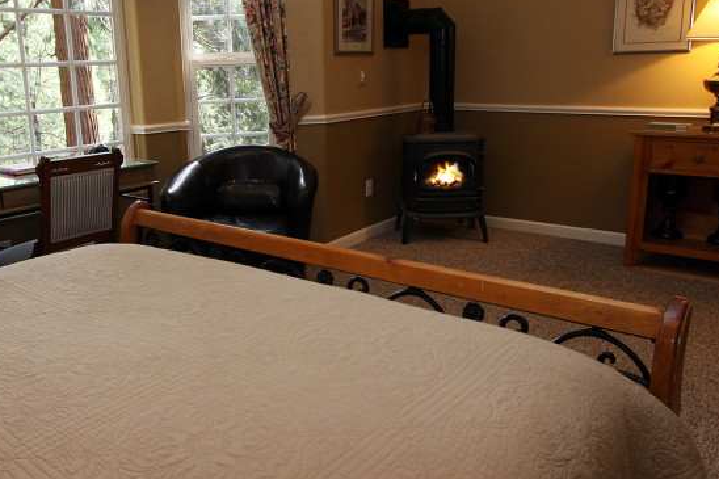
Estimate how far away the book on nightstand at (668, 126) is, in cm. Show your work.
Endpoints: (646, 125), (690, 127)
Actual size ≈ 27.6 cm
Size in pixels = √((690 − 646)² + (127 − 125)²) = 44 px
Focal length ≈ 600 px
Depth = focal length × actual size ÷ size in pixels = 600 × 27.6 ÷ 44 = 376.4 cm
